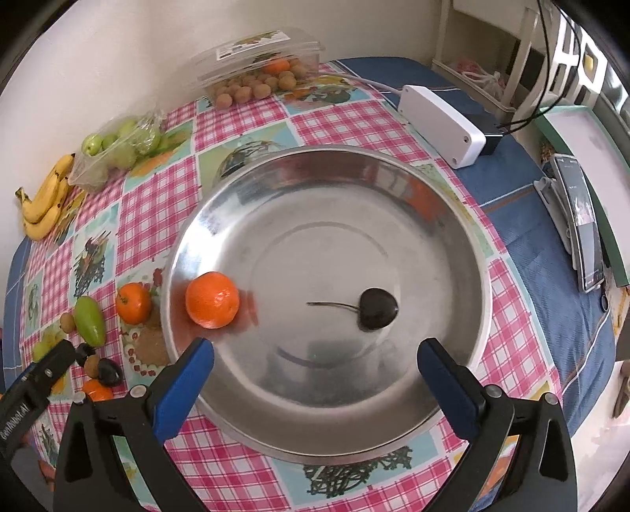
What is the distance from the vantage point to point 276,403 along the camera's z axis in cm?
14.5

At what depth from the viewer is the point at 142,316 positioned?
16.2 centimetres

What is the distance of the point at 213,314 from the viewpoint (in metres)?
0.14

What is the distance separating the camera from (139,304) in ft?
0.52

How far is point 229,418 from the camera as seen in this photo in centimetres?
12.0

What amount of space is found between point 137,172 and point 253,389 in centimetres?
31.4

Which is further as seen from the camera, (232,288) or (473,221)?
(473,221)

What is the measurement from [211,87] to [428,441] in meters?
0.43

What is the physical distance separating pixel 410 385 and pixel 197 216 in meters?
0.20

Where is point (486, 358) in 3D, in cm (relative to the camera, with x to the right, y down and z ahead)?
(13.2, 6.7, 14.1)

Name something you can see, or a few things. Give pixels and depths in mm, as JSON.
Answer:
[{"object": "bowl", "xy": [452, 220], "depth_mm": 153}, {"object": "dark stemmed cherry", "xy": [377, 308], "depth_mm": 145}]

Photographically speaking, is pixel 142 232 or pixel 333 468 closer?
pixel 333 468

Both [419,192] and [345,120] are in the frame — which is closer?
[419,192]

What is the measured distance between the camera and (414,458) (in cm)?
12.1

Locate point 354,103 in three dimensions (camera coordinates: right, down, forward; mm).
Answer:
(52, -212, 250)

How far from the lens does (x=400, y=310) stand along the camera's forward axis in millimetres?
163

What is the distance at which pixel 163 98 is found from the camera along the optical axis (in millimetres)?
284

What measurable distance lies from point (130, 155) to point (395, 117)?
1.183 feet
